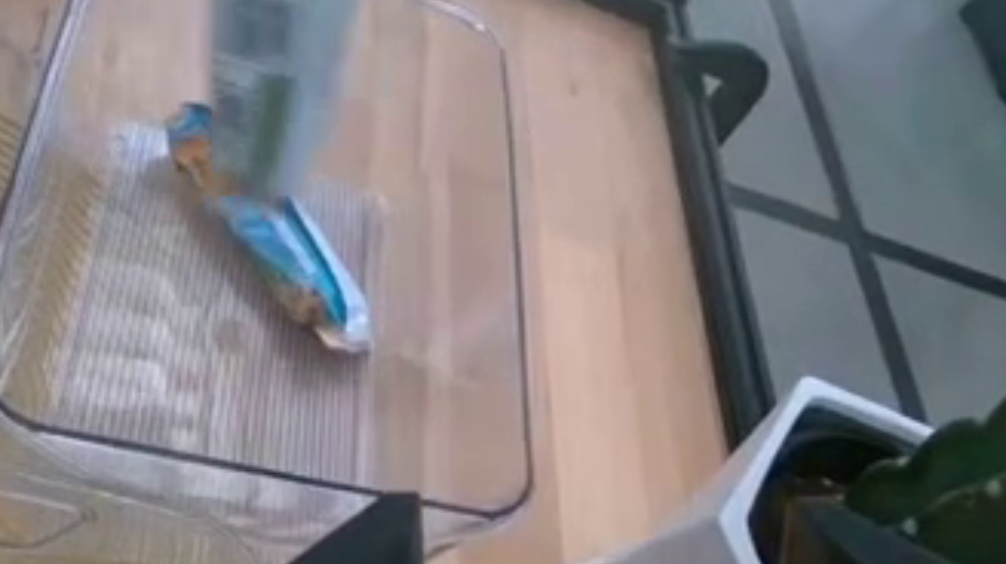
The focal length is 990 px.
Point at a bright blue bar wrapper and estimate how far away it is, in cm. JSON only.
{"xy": [311, 283], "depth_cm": 39.5}
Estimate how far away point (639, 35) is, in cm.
65.9
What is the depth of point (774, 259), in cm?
214.2
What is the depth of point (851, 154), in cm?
253.6
